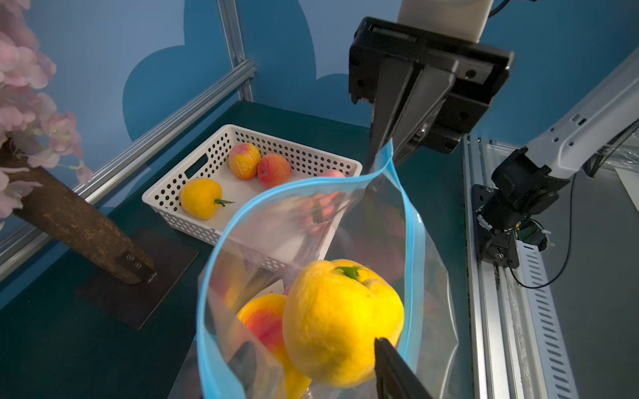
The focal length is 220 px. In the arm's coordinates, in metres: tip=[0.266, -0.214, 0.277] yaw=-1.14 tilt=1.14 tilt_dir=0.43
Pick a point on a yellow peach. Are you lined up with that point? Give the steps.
Yellow peach: pixel (342, 321)
Going straight down, the gripper lands at: (315, 348)
Error right in the picture ~ 0.012 m
Error up in the picture ~ 0.010 m
Picture right, in the arm's axes = (cos(yaw), sin(yaw)) = (cos(-1.14), sin(-1.14)) = (0.418, -0.909)
Picture up, in the arm's axes = (-sin(yaw), cos(yaw)) = (0.909, 0.418)
Move = error right * picture right + error up * picture up = 0.012 * (0.418, -0.909) + 0.010 * (0.909, 0.418) = (0.014, -0.007) m
New position = tip + move = (0.266, -0.214) + (0.014, -0.007) = (0.280, -0.221) m
Length of the move = sqrt(0.014**2 + (-0.007)**2) = 0.016 m
Lined up (within 0.02 m)? 0.016 < 0.02, so yes
